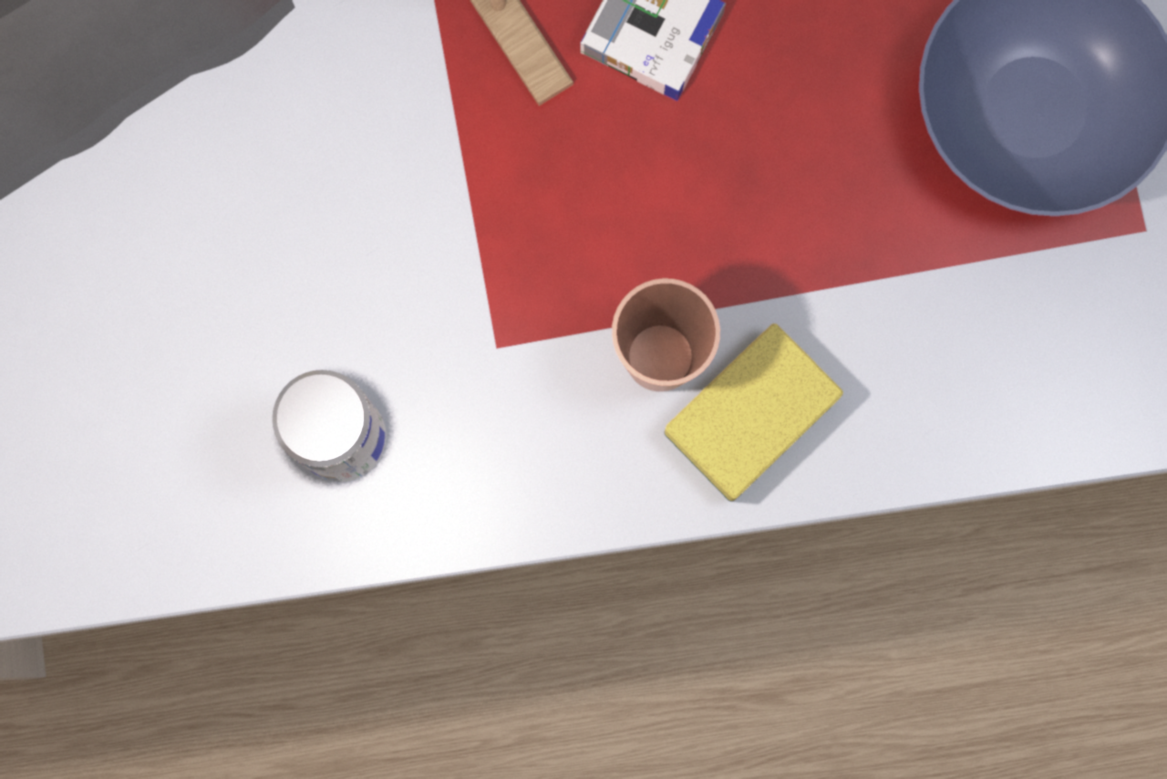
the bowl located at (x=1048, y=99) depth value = 153 cm
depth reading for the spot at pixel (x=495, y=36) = 154 cm
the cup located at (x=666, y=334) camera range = 151 cm
